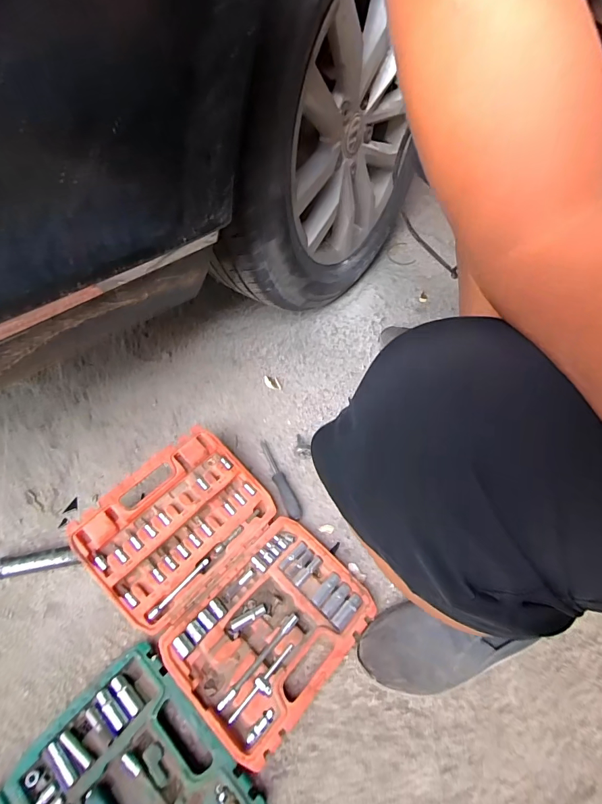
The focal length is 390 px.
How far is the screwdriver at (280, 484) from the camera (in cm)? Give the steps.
Opposite edges: (262, 441), (299, 521)
True span across the line of sight ≈ 14.9 cm
Span in pixels = √((299 − 262)² + (521 − 441)²) = 88 px
Distance = focal length × true span ÷ span in pixels = 390 × 14.9 ÷ 88 = 66.0 cm
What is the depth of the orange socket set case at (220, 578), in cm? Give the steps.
Opposite edges: (118, 483), (310, 703)
True span across the line of sight ≈ 41.1 cm
Span in pixels = √((310 − 118)² + (703 − 483)²) = 292 px
Distance = focal length × true span ÷ span in pixels = 390 × 41.1 ÷ 292 = 54.9 cm
